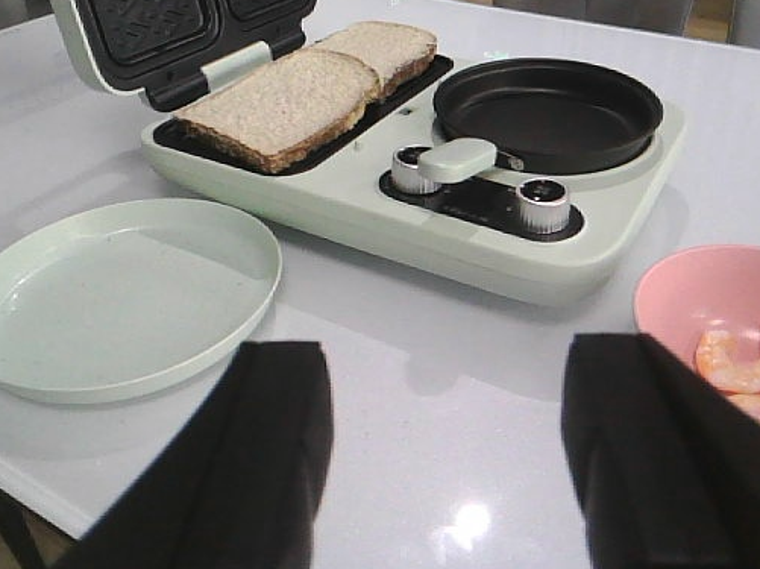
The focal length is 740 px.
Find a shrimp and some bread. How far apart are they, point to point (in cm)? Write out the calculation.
Shrimp: pixel (728, 375), depth ~ 39.5 cm
Bread: pixel (301, 100), depth ~ 54.7 cm
Difference across the image ~ 29.9 cm
Depth difference = 54.7 - 39.5 = 15.2 cm
Total distance = sqrt(difference across the image**2 + depth difference**2) = sqrt(29.9**2 + 15.2**2) = 33.5 cm
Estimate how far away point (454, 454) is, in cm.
37.1
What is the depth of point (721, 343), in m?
0.409
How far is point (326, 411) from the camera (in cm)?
10.5
